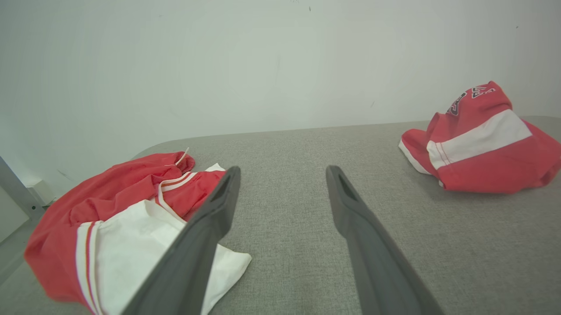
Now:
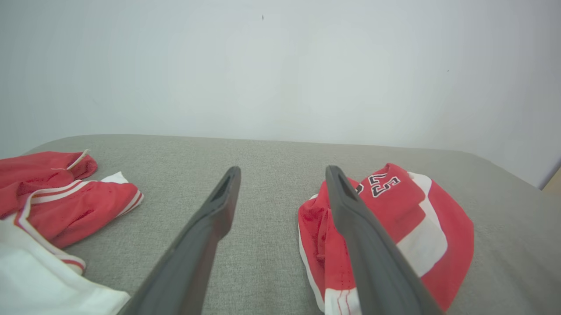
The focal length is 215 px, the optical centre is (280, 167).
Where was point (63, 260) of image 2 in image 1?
hidden
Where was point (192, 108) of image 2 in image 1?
[252, 106]
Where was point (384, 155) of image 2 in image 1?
hidden
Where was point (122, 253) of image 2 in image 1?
[236, 225]
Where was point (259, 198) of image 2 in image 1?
hidden
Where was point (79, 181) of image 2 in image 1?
[189, 172]
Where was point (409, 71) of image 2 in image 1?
[473, 34]
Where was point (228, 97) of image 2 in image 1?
[283, 91]
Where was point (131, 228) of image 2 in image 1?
[236, 206]
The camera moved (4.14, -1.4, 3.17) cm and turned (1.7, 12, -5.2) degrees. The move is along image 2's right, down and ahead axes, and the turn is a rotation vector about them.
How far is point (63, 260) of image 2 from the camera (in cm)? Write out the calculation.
In image 1: hidden, so can't triangulate
Depth ≈ 16.2 cm
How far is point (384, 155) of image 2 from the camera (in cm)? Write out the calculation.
In image 1: hidden, so can't triangulate
Depth ≈ 46.5 cm
